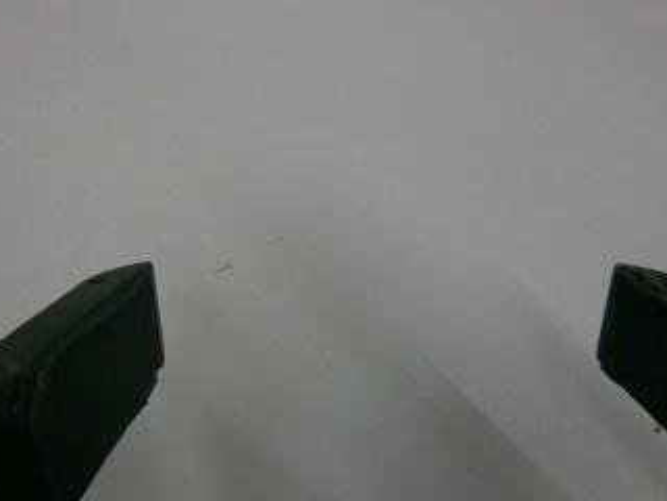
> Tell me the distance from the viewpoint to pixel (78, 466). No need to be exact. Don't use digits.
six centimetres
> What distance is pixel (67, 138) from the camera at? No need to be exact. Don't use digits.
fifteen centimetres
> Can you tell if pixel (399, 92) is closer to the camera than pixel (26, 255)? (yes/no)
no
